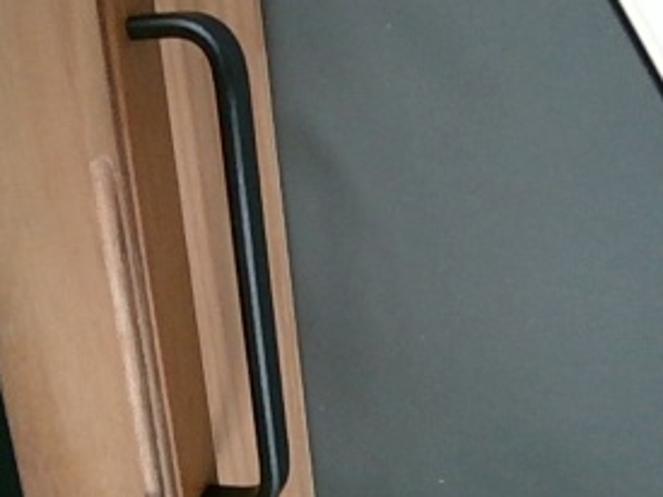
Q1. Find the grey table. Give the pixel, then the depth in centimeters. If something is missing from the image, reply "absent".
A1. column 505, row 269, 40.9 centimeters

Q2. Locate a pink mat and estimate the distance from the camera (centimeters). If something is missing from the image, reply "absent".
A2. absent

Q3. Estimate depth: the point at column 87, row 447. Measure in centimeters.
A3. 24.7 centimeters

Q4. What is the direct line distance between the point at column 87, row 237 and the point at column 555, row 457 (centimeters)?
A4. 27.0 centimeters

